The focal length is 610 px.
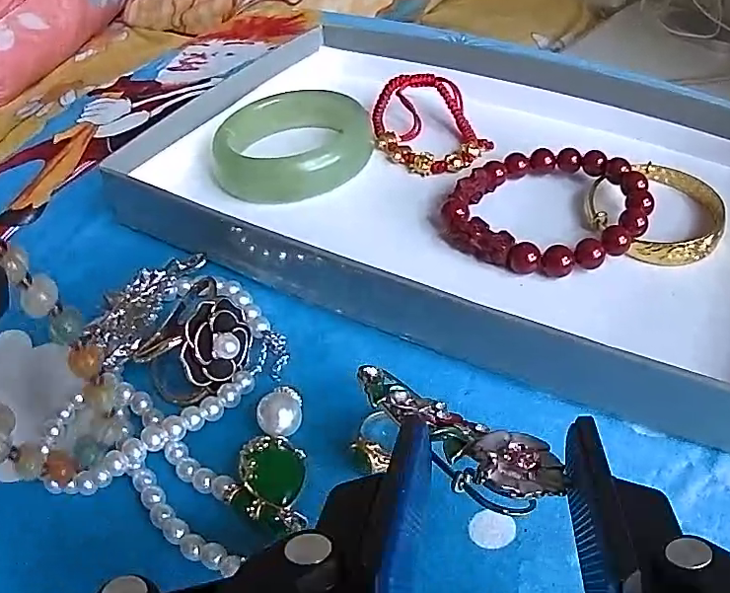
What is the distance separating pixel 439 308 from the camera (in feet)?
0.580

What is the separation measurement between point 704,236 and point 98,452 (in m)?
0.240

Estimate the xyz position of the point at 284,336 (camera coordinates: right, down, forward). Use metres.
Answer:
(-0.028, 0.014, 0.211)

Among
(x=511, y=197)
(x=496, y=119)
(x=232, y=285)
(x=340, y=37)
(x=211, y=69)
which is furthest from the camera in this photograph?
(x=211, y=69)

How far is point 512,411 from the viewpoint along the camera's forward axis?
178 mm

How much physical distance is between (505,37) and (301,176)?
631 mm

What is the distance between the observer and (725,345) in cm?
17.9

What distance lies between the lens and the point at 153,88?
0.384 metres

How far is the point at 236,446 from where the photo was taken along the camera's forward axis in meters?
0.182

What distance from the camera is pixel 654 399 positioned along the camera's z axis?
15.4 centimetres

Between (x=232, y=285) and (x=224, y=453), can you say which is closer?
(x=224, y=453)

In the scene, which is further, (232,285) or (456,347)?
(232,285)

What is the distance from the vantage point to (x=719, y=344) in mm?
180

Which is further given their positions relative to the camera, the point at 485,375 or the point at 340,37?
the point at 340,37

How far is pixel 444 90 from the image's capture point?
28.6 centimetres

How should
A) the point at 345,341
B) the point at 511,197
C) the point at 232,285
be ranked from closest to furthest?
the point at 345,341
the point at 232,285
the point at 511,197

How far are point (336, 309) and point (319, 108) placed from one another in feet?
0.438

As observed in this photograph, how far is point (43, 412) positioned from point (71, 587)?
0.227 ft

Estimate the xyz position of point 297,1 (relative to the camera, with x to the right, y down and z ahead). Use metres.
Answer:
(-0.109, -0.403, 0.775)

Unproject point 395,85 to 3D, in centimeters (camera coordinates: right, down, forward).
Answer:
(1.2, -10.4, 29.1)

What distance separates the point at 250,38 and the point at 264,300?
0.283 m

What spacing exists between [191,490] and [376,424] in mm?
60

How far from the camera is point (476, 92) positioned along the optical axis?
30.8cm
